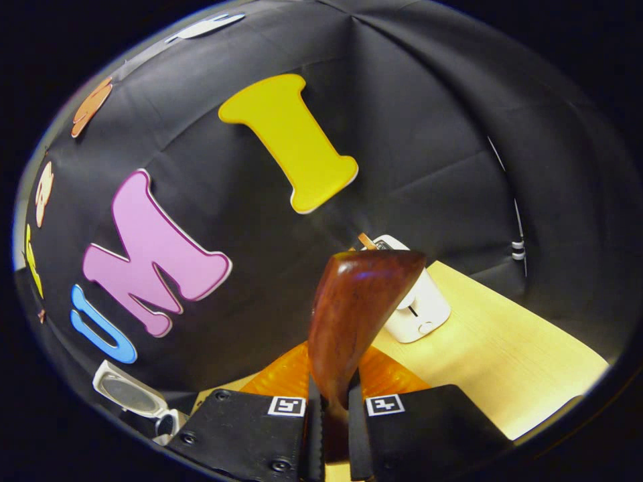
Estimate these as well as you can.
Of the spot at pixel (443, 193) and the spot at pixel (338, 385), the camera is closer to the spot at pixel (338, 385).
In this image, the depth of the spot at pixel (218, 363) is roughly 46.4cm.
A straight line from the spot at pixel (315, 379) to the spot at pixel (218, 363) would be 57.9cm long.
